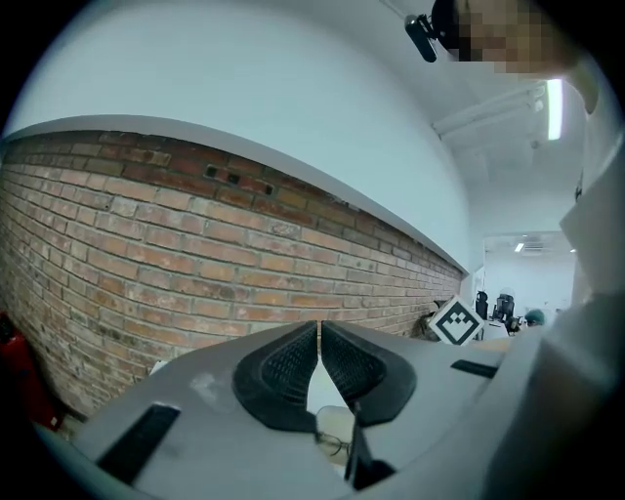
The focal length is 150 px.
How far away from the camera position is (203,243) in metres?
0.37

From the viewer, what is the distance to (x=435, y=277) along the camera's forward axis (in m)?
1.11

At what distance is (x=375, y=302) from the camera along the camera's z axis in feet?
2.29

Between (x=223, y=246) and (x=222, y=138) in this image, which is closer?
(x=222, y=138)

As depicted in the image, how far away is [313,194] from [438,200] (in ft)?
3.25

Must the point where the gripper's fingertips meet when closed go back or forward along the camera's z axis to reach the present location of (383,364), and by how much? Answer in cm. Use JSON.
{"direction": "back", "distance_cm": 5.7}

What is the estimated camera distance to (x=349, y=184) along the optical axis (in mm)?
442

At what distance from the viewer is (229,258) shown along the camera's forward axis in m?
0.41

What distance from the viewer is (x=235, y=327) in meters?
0.40

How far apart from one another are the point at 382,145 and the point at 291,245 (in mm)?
588

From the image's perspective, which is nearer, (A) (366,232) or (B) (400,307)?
(A) (366,232)

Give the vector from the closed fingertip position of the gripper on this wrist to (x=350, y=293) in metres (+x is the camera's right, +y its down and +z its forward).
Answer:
(0.147, 0.139, 0.508)

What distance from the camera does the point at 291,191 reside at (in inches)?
19.56

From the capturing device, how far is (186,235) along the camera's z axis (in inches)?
13.55

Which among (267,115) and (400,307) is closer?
(267,115)

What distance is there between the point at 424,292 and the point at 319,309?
38.29 inches

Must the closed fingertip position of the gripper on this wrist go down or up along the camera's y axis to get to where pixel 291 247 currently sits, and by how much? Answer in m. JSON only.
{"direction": "up", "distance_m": 0.060}

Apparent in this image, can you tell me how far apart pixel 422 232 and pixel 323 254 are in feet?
1.89

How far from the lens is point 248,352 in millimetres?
63

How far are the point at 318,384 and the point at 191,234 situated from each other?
633 mm

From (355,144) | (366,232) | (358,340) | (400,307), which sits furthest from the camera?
(400,307)

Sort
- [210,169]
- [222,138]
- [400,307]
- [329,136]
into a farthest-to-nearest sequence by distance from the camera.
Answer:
[400,307]
[329,136]
[210,169]
[222,138]

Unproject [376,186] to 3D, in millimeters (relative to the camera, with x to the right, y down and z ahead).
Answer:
(234, -240, 508)

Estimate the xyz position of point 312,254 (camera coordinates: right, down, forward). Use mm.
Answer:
(-5, 18, 537)

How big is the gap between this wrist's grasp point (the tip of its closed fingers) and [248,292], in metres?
0.39

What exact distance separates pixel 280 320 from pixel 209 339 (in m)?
0.24

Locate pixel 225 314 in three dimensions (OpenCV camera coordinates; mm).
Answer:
(-274, 201, 390)
